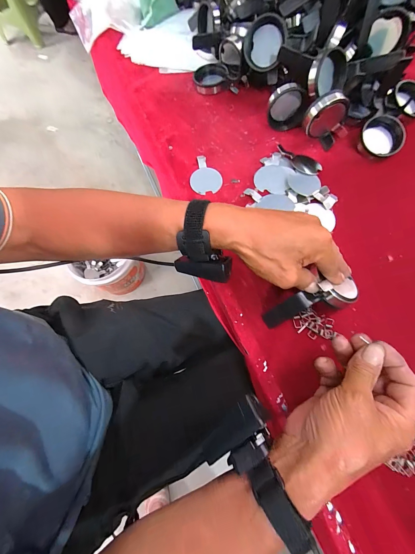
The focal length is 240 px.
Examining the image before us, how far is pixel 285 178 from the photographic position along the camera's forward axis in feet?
1.301

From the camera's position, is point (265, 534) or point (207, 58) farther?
point (207, 58)

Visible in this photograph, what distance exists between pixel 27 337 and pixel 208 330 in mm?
245

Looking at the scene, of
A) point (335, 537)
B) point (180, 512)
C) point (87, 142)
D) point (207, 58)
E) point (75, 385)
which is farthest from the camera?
point (87, 142)

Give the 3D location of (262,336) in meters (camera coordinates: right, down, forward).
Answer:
(0.074, 0.080, 0.326)

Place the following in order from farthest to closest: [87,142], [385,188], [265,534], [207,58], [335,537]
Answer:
1. [87,142]
2. [207,58]
3. [385,188]
4. [335,537]
5. [265,534]

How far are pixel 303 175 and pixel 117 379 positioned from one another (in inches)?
17.58

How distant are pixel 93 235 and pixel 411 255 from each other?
0.444 meters

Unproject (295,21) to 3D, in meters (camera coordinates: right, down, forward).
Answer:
(0.150, -0.437, 0.412)

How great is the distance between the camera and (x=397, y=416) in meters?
0.204

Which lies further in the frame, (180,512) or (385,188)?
(385,188)

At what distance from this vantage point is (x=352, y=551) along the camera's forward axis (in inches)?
9.81

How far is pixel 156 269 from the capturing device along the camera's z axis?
3.746 feet

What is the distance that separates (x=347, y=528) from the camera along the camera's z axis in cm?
25.7

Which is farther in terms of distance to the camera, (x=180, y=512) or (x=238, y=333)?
(x=238, y=333)

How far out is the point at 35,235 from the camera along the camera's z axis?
0.251 metres

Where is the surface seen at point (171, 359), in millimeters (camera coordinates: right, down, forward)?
(-60, 136, 399)

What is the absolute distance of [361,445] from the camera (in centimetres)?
19.0

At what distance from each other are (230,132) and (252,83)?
0.432 feet

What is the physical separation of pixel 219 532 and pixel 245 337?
7.30 inches

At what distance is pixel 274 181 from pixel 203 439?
1.415 ft

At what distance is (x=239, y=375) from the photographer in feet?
1.316

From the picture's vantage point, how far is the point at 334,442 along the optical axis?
0.633ft
